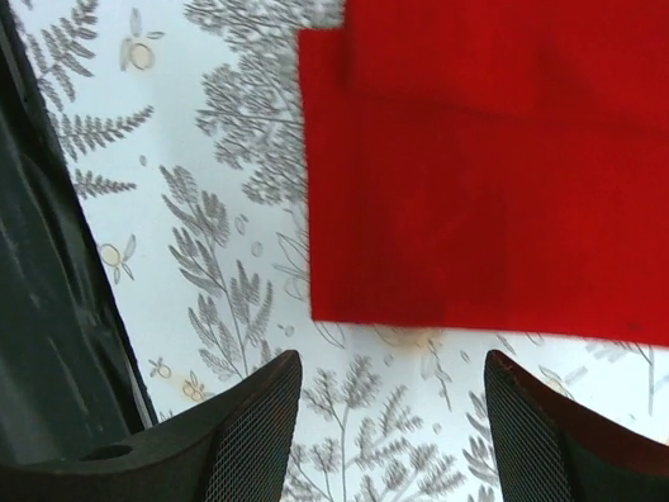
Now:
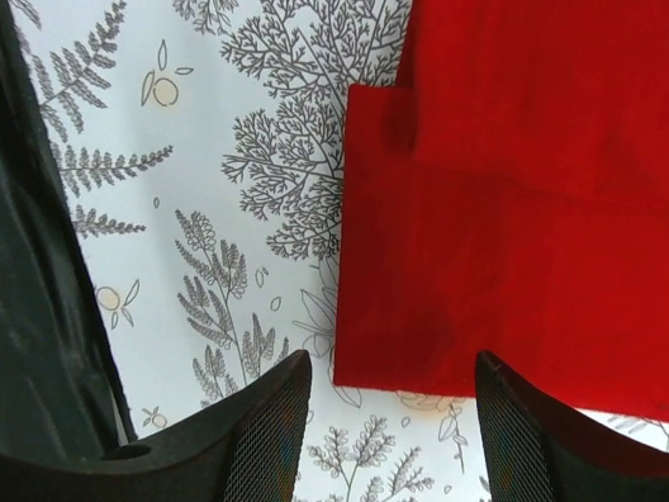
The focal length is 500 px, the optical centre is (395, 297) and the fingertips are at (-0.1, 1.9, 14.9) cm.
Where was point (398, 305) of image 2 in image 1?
[364, 239]
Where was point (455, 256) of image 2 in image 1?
[412, 187]
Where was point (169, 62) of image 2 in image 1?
[141, 28]
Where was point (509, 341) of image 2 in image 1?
[474, 268]
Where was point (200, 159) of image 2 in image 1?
[177, 116]
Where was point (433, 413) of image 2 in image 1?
[414, 350]
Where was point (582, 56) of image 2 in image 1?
out of view
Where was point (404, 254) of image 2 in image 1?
[365, 188]
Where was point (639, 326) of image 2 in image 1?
[600, 245]
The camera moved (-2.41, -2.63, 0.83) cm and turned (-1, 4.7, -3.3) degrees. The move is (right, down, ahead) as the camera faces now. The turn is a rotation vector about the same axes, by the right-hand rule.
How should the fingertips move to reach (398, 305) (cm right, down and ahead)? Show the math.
Match in image 1: (364, 239)
Lens distortion: small
Corrected for the turn = (364, 239) rotated by (1, -4.7, 3.3) degrees = (326, 227)
Disparity in y = 227 - 305 = -78 px
Pixels from centre = 227 - 297 = -70 px
Depth = (focal length × move down - pixels from centre × move ahead) / disparity = (500 × (-2.63) - (-70) × 0.83) / (-78) = (-1315 - (-58.1)) / (-78) = -1256.9 / (-78) = 16.1 cm
Right of the camera = (x - centre x) × depth / focal length = (398 - 395) × 16.1 / 500 = 0.1 cm
Down from the camera = (y - centre y) × depth / focal length = (305 - 297) × 16.1 / 500 = 0.3 cm
From the fingertips = (right, down, depth) - fingertips = (0.1, 0.3, 16.1) - (-0.1, 1.9, 14.9) = (0.2, -1.6, 1.2) cm
Would closing now pinch that exact spot? no
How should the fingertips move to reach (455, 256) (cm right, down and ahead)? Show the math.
Match in image 1: (412, 187)
Lens distortion: small
Corrected for the turn = (412, 187) rotated by (1, -4.7, 3.3) degrees = (378, 178)
Disparity in y = 178 - 256 = -78 px
Pixels from centre = 178 - 297 = -119 px
Depth = (focal length × move down - pixels from centre × move ahead) / disparity = (500 × (-2.63) - (-119) × 0.83) / (-78) = (-1315 - (-98.77)) / (-78) = -1216.23 / (-78) = 15.6 cm
Right of the camera = (x - centre x) × depth / focal length = (455 - 395) × 15.6 / 500 = 1.9 cm
Down from the camera = (y - centre y) × depth / focal length = (256 - 297) × 15.6 / 500 = -1.3 cm
From the fingertips = (right, down, depth) - fingertips = (1.9, -1.3, 15.6) - (-0.1, 1.9, 14.9) = (2.0, -3.2, 0.7) cm
Would closing now pinch that exact spot? no
